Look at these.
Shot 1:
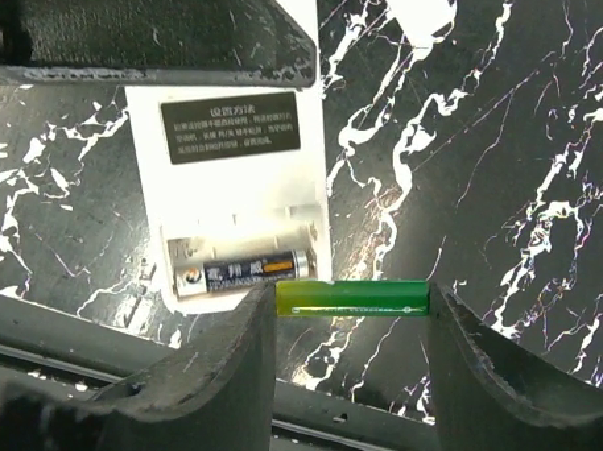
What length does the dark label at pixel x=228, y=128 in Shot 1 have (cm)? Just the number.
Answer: 3.7
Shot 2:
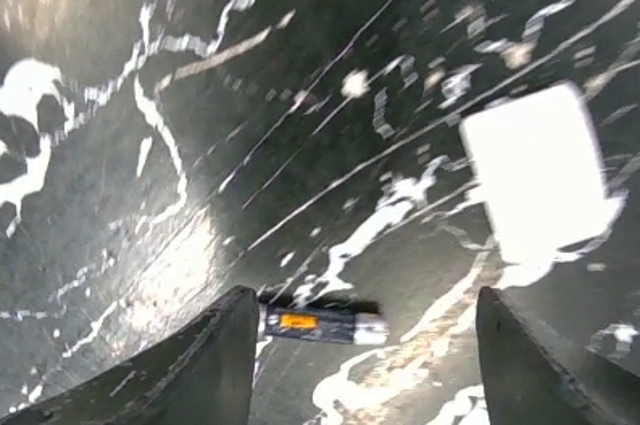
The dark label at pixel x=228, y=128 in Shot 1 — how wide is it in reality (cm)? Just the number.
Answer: 1.7
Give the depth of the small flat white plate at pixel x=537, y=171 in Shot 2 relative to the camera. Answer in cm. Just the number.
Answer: 19.5
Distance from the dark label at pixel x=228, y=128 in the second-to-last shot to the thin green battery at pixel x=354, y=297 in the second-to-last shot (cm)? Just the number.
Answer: 5.9
